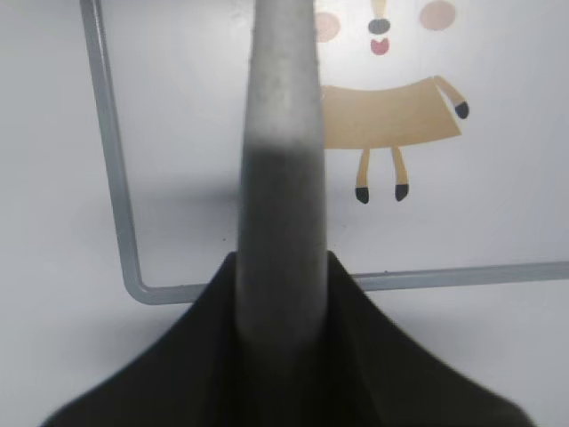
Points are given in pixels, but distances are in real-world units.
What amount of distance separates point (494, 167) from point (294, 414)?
0.435 feet

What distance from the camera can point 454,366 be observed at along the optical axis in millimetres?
201

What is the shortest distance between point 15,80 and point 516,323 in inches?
9.40

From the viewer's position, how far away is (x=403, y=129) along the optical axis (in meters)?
0.174

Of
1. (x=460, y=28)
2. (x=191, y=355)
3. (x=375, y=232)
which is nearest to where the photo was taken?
(x=191, y=355)

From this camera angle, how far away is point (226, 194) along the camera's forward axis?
0.604 feet

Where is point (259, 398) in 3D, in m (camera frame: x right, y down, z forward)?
(-0.005, 0.039, 0.086)

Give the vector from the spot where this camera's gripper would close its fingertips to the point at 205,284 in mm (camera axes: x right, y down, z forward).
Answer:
(-35, 13, 73)

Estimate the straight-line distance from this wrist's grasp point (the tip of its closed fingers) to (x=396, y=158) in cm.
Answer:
8.2

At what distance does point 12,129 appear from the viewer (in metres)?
0.187

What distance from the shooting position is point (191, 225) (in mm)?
188

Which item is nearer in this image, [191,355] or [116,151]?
[191,355]

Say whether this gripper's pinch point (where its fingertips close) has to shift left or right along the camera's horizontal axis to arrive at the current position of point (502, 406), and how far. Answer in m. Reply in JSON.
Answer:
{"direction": "right", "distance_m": 0.029}

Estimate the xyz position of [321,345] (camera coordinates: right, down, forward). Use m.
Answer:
(0.007, 0.030, 0.089)

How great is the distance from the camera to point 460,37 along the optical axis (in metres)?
0.165

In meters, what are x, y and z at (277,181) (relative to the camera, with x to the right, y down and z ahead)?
(-0.002, -0.003, 0.082)

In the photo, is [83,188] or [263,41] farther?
[83,188]

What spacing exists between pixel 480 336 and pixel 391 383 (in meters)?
0.155

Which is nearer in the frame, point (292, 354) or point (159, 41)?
point (292, 354)

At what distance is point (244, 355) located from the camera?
0.088 metres

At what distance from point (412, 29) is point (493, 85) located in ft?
0.124

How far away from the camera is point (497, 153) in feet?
0.570

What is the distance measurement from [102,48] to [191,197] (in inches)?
2.71

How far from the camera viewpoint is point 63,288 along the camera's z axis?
20.2cm

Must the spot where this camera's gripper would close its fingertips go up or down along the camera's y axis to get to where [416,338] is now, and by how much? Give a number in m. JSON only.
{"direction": "down", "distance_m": 0.039}

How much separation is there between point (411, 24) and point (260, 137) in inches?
4.33

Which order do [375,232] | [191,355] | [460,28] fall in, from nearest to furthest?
[191,355]
[460,28]
[375,232]
